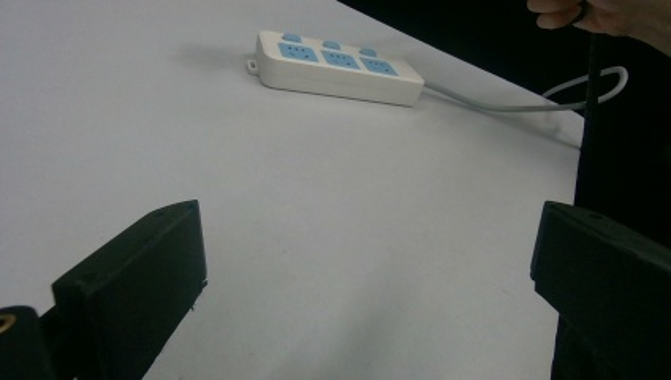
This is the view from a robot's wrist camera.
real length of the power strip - 16.5 cm
